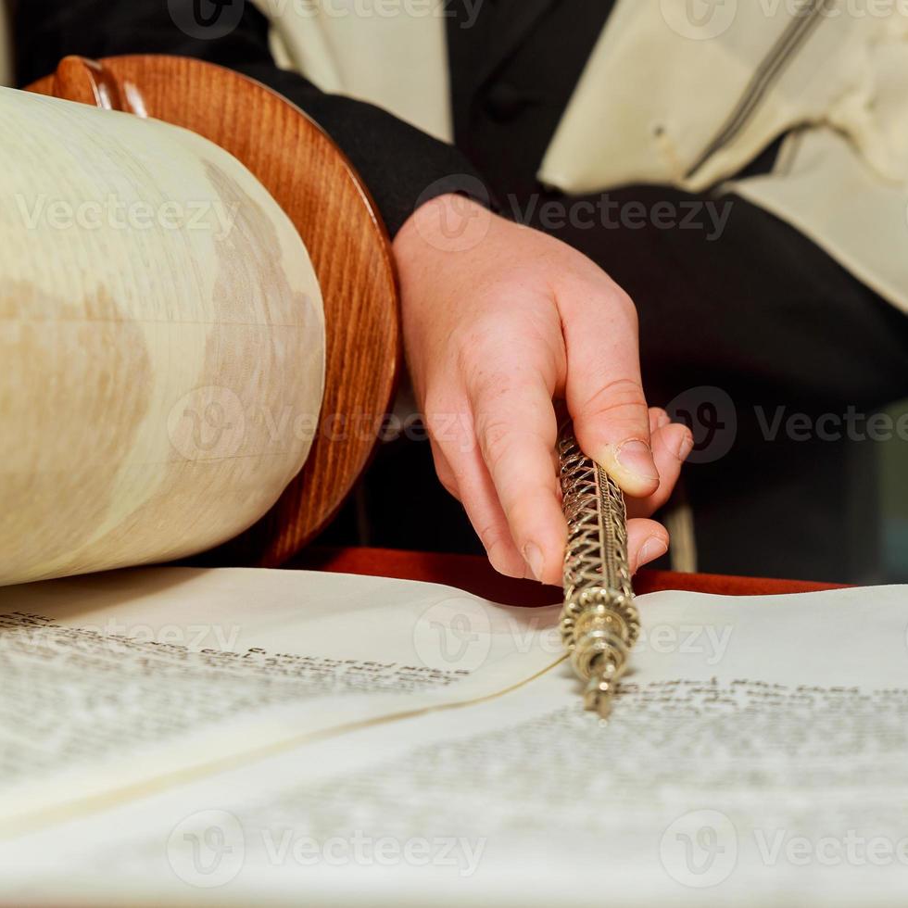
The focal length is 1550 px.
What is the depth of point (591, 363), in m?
0.623
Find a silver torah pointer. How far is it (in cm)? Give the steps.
Position in the image: (596, 578)
Endpoints: (569, 429), (605, 715)
Apparent size = sqrt((605 - 569)^2 + (715 - 429)^2) = 288 px
Physical size ≈ 9.9 cm
Depth = focal length * physical size / apparent size = 1550 * 9.9 / 288 = 53.3 cm
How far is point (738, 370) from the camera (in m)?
1.011
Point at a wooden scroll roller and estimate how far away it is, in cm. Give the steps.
Position in the image: (324, 238)
Endpoints: (208, 63), (359, 471)
Apparent size = sqrt((359 - 208)^2 + (471 - 63)^2) = 435 px
Physical size ≈ 19.3 cm
Depth = focal length * physical size / apparent size = 1550 * 19.3 / 435 = 68.8 cm
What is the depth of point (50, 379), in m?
0.533
